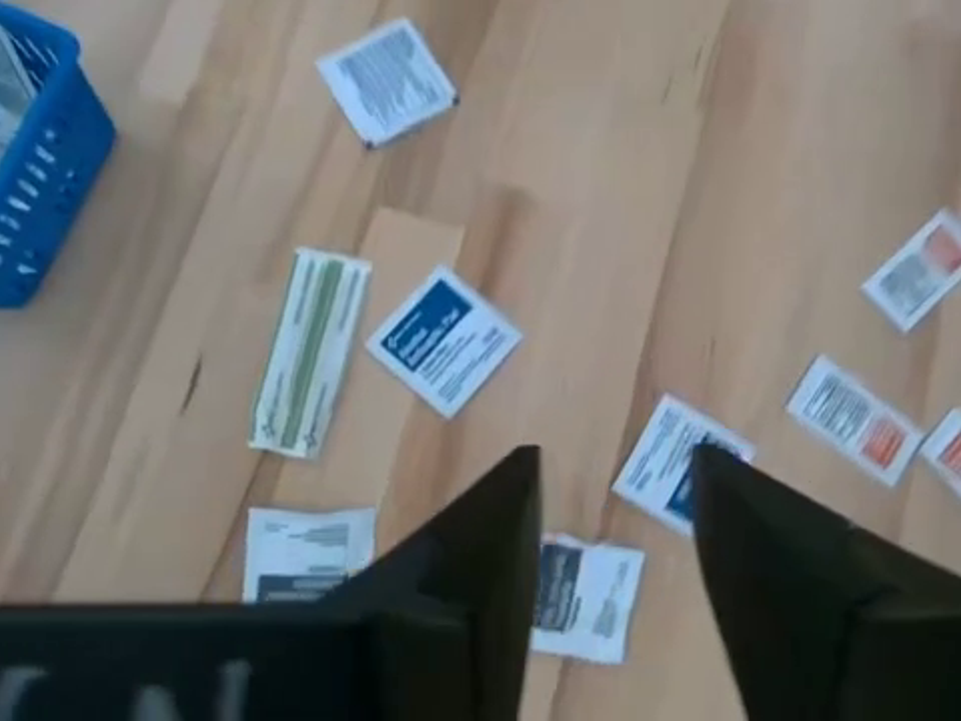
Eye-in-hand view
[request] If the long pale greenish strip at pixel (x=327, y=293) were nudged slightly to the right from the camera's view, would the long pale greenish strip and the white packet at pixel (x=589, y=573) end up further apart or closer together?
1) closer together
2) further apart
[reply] 1
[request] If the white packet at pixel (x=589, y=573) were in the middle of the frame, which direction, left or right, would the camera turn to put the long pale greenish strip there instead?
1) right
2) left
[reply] 2
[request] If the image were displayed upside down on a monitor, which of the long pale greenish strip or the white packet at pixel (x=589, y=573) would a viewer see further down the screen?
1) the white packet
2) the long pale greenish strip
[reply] 2
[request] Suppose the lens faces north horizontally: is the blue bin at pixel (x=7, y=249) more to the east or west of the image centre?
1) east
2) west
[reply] 2
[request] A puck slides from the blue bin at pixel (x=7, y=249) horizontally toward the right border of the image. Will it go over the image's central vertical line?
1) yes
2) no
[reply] 1
